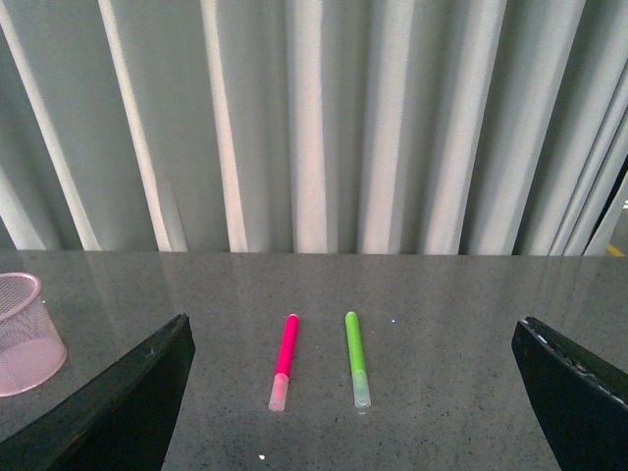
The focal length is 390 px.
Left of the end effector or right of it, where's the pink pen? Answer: left
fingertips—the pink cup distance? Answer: 41.9 centimeters
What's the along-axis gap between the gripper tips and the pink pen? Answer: 23.2 centimeters
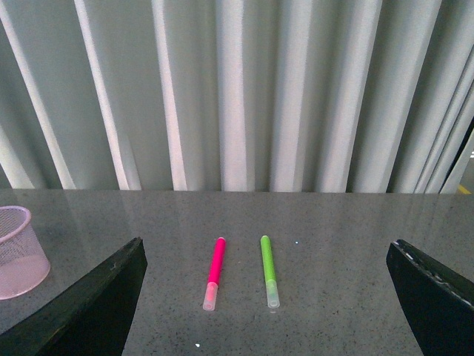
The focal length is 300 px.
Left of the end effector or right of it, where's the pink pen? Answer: left
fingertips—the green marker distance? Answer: 35.9 centimeters
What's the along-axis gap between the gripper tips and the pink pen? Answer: 24.0 centimeters
